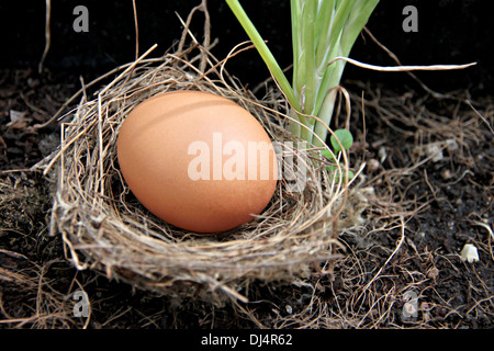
The spot at pixel [10, 104] is farther from the camera than the twig at [400, 67] by 3 inches.
Judging by eye, the spot at pixel [213, 218] is 10 inches from the camera.
The camera sees the spot at pixel [320, 66] at a depth of 11 inches.
Measured from the camera, the brown egg at [198, 160] is 10 inches away.
The camera depth at the spot at pixel [303, 206] is 10 inches.
In the real scene, the brown egg at [198, 160] and the twig at [400, 67] are separated by 3 inches, point to point.
